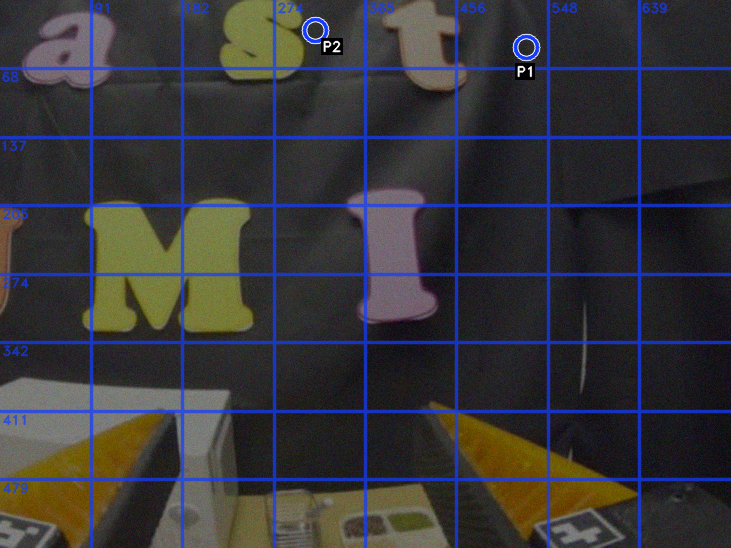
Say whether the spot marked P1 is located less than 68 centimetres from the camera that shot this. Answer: no
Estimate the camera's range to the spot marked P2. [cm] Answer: 97.7 centimetres
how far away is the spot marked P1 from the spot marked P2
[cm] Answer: 53.4 centimetres
